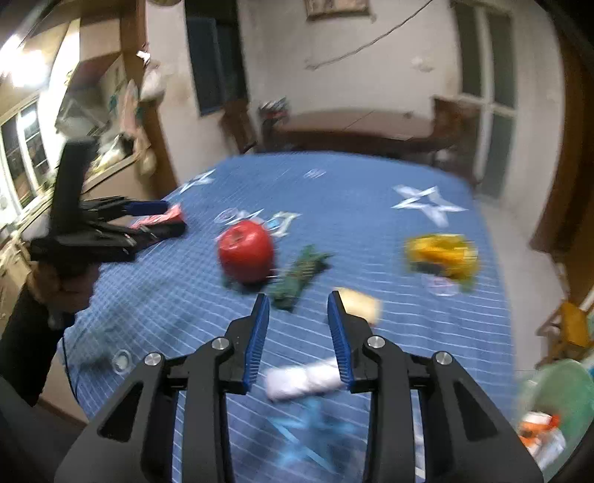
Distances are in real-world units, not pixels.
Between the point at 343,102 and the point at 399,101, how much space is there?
1.699 feet

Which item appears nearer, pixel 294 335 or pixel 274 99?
pixel 294 335

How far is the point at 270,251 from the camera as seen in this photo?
10.30 inches

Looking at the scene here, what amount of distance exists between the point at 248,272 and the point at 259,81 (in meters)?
2.411

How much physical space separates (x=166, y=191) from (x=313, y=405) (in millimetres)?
1730

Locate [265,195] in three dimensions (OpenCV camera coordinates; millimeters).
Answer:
(-73, -107, 474)

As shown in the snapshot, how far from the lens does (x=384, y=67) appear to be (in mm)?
1404

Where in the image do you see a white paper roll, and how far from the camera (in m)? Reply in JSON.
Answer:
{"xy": [304, 376], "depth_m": 0.172}

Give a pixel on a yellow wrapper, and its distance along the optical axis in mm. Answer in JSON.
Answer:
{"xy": [441, 255], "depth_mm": 246}

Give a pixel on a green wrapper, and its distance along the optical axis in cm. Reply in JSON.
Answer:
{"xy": [299, 277], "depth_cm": 25.8}

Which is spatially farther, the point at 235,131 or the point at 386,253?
the point at 235,131

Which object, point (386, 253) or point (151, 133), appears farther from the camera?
point (151, 133)

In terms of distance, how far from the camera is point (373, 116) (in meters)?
1.256

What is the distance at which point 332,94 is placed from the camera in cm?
176.5

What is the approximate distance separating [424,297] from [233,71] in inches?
95.07

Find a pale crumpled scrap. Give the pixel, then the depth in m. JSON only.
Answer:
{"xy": [360, 303], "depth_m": 0.213}

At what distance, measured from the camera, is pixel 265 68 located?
1818 millimetres

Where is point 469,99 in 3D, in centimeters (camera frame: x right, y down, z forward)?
(142.4, -124.3, 121.0)

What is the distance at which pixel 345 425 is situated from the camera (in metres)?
0.144

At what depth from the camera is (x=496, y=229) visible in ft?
4.437

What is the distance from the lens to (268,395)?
171 millimetres
